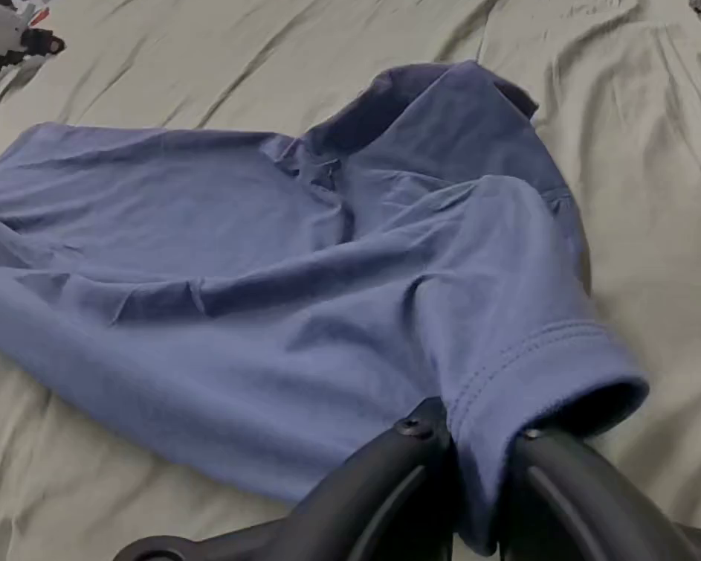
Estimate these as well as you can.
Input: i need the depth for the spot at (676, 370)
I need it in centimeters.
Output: About 20.6cm
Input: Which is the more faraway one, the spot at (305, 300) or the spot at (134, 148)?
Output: The spot at (134, 148)
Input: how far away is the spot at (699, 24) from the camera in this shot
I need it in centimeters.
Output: About 40.0cm
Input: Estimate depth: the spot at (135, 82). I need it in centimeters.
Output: About 47.3cm
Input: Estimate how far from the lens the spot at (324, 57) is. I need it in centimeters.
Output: About 43.0cm
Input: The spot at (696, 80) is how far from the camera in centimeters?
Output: About 33.5cm
